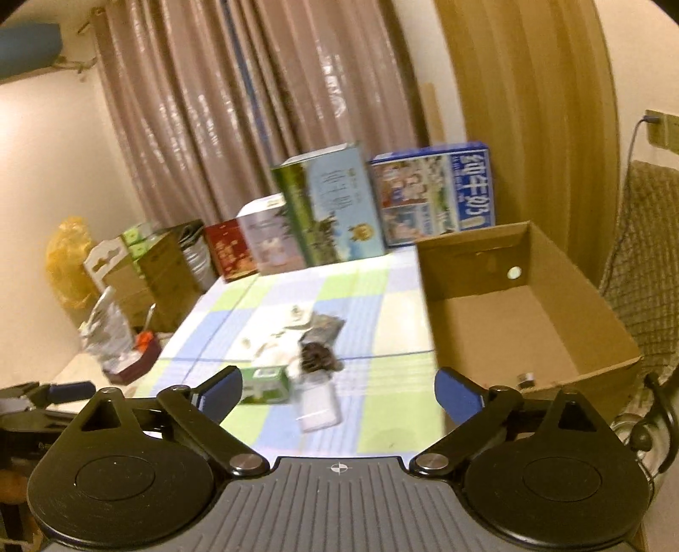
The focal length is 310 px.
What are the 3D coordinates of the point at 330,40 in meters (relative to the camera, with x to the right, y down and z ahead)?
(-0.035, -1.214, 1.176)

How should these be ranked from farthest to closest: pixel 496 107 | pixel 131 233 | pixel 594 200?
pixel 131 233, pixel 594 200, pixel 496 107

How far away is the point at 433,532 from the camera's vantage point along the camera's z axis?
0.039 metres

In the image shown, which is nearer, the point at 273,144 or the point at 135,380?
the point at 135,380

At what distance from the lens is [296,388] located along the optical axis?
0.480 m

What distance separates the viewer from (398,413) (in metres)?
0.394

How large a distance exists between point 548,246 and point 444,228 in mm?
336

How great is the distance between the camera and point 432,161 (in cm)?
64.1

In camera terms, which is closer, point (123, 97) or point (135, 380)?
point (135, 380)

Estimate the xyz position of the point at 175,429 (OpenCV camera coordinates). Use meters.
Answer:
(-0.043, 0.036, 0.071)

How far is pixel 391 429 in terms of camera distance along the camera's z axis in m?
0.375

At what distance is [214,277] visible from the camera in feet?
6.068

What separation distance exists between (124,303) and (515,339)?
1479 mm

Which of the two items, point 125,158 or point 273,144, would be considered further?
point 125,158

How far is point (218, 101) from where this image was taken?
1.394m

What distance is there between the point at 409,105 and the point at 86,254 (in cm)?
177.8

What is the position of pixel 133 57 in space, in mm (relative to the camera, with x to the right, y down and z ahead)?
(-1256, -1453, 1235)

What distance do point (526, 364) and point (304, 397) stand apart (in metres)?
0.332

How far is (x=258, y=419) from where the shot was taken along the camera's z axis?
44.1 cm

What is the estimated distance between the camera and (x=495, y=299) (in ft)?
1.713

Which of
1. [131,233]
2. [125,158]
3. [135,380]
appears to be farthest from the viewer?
[125,158]

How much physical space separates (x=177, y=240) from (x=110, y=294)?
0.509 m

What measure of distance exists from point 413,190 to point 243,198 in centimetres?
128.9
